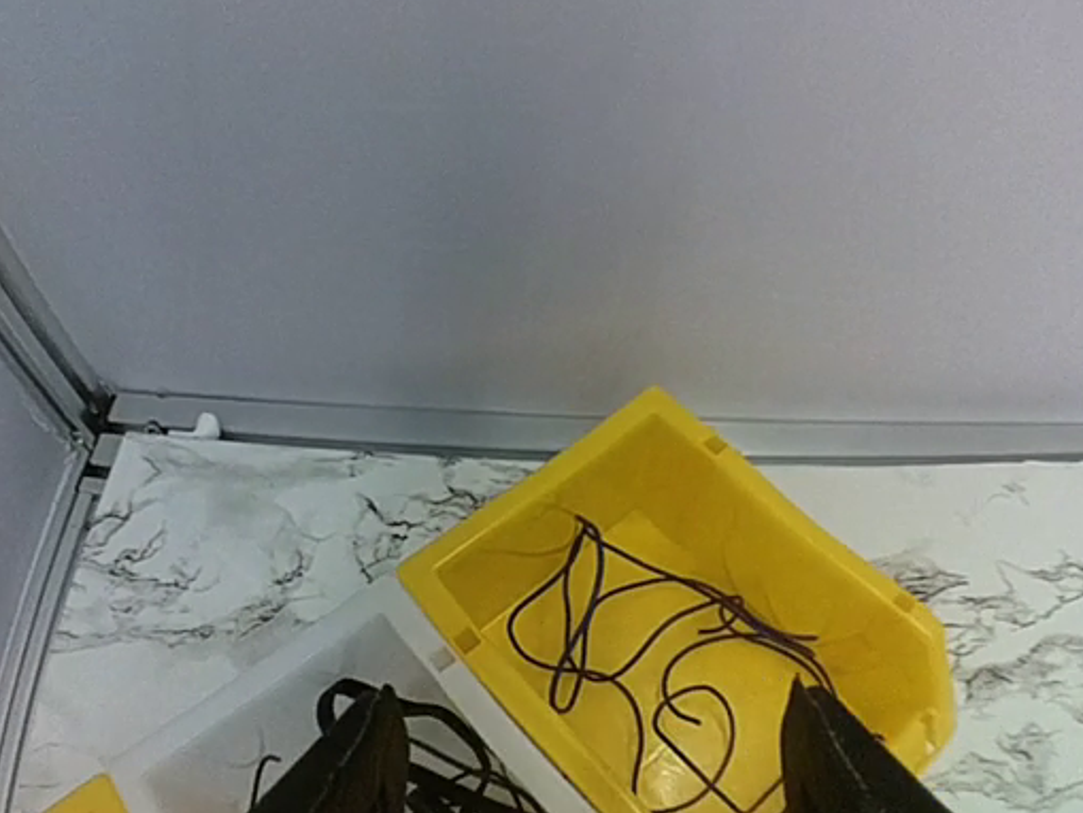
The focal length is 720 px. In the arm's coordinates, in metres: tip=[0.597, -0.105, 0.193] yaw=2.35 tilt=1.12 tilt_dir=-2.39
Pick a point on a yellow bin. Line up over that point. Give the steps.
Yellow bin: at (652, 477)
Going straight down, the gripper lands at: (578, 792)
Offset right in the image ≈ 0.031 m
Offset up in the image ≈ 0.128 m
Image right, in the arm's axes = (cos(yaw), sin(yaw)) = (cos(2.35), sin(2.35)) = (-0.703, 0.711)
Image up, in the arm's axes = (-sin(yaw), cos(yaw)) = (-0.711, -0.703)
Move = offset right * image right + offset up * image up = 0.031 * (-0.703, 0.711) + 0.128 * (-0.711, -0.703) = (-0.113, -0.068) m
New position = tip + move = (0.597, -0.105) + (-0.113, -0.068) = (0.484, -0.173) m
Distance to move = sqrt((-0.113)^2 + (-0.068)^2) = 0.132 m
Lined up before the move (within 0.02 m)? 0.132 >= 0.02, so no
